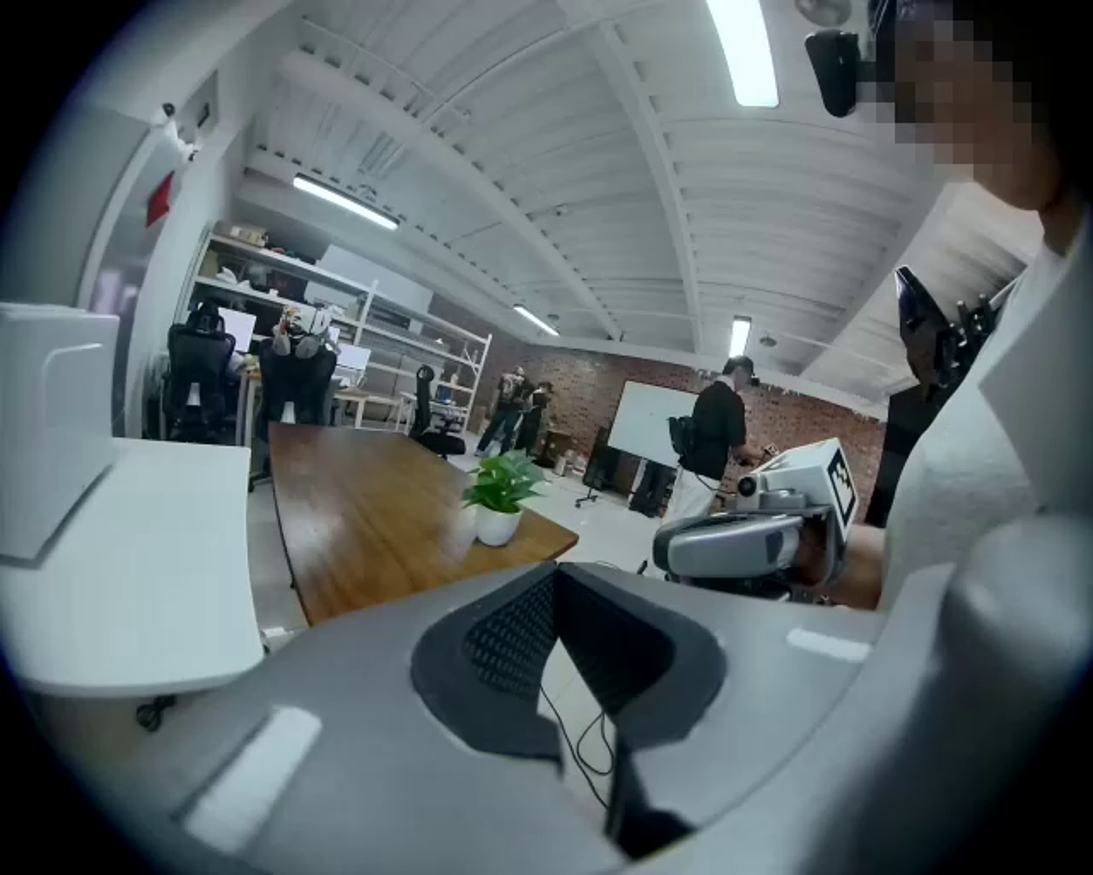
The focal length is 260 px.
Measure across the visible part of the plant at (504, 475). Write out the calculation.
True span ≈ 12.2 cm
Edge pixels: (498, 512), (508, 453)
Span in the image = √((508 − 498)² + (512 − 453)²) = 60 px
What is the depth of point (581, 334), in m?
4.909
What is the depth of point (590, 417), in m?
4.759
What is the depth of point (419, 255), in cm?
308.8
